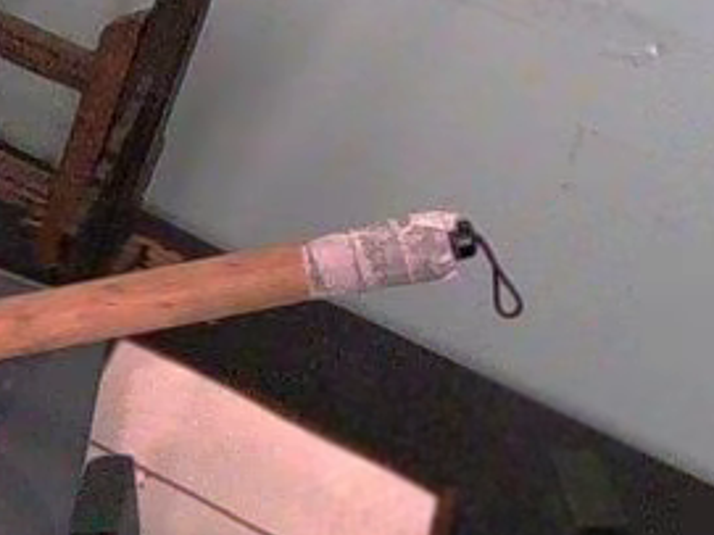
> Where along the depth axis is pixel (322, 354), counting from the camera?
41.8cm
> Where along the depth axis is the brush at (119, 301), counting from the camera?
22.1cm
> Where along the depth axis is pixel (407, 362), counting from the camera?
43.7cm
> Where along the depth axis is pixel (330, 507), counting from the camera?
34.6cm
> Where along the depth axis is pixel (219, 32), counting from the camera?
41.7cm
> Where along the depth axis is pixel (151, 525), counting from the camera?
31.1cm
